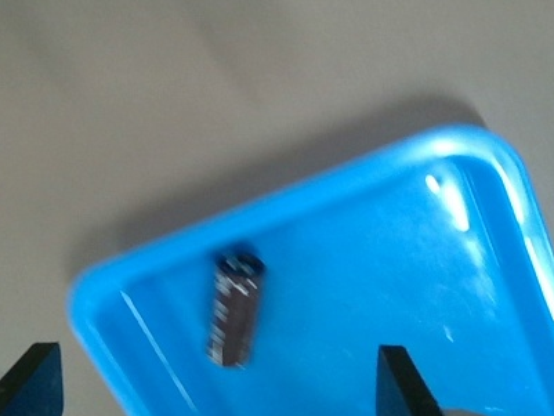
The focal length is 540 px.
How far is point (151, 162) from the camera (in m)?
0.31
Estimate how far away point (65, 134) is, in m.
0.31
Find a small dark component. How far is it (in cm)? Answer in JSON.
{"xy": [238, 270], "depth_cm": 30.3}
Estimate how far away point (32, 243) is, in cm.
33.6
